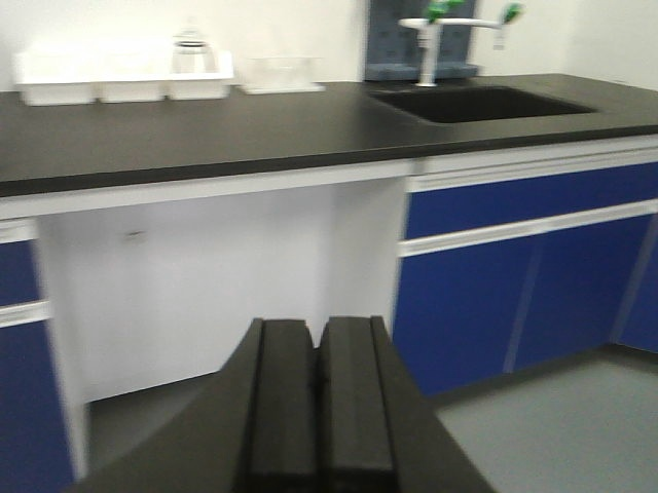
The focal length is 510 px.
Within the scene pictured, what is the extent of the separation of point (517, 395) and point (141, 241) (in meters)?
1.09

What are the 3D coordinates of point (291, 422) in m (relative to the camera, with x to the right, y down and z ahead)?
(-0.004, 0.033, 0.084)

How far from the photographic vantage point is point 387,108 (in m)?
1.27

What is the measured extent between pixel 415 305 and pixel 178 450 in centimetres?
110.2

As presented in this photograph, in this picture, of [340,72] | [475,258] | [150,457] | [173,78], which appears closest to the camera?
[150,457]

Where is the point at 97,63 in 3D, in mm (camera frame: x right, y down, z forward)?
(-509, -375, 1188)

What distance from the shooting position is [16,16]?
125.0cm

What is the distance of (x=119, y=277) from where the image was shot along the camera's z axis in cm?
123.3

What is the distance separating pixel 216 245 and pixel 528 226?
0.76m

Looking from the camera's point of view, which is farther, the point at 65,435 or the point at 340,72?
the point at 340,72

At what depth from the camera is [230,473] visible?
66 mm

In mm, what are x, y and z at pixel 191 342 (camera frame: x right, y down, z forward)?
(-338, 320, 1381)

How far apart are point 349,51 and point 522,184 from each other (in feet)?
2.47

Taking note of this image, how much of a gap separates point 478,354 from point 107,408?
3.186 feet

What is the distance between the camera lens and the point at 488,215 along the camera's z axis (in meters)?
1.12

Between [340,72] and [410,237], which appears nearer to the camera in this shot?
[410,237]

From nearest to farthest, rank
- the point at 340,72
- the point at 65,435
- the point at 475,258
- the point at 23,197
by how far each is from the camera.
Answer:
the point at 23,197 → the point at 65,435 → the point at 475,258 → the point at 340,72

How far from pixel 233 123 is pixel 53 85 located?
0.43 metres

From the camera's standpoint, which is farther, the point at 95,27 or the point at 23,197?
the point at 95,27

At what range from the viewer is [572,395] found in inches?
56.53

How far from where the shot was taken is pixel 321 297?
4.908ft

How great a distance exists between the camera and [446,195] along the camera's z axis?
1051 mm

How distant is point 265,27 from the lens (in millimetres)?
1479
